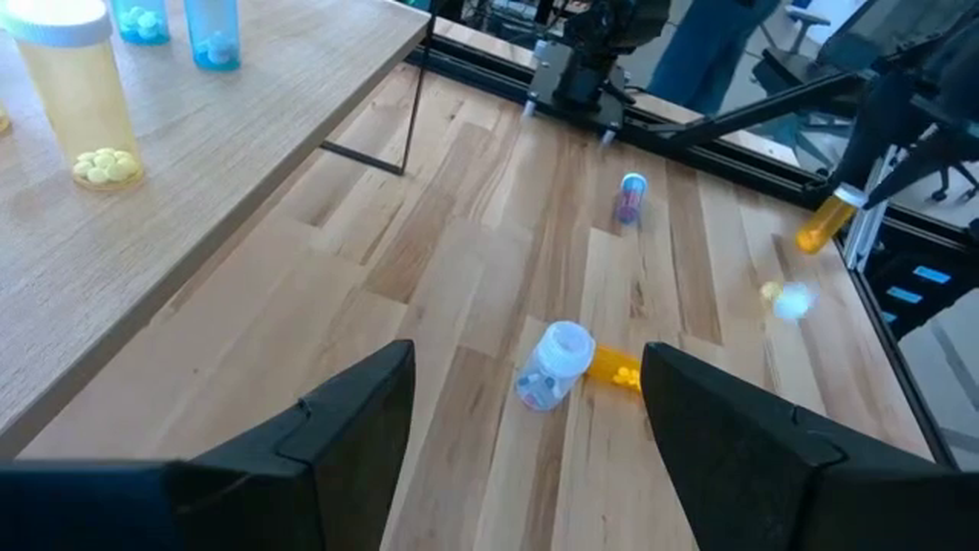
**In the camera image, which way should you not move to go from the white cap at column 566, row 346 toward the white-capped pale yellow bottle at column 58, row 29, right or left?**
right

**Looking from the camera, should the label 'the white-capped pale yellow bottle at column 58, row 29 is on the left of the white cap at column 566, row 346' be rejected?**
no

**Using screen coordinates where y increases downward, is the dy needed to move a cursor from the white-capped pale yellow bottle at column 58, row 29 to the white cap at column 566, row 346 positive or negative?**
positive

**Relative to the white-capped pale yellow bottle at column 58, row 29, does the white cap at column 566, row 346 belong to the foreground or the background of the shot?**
the background

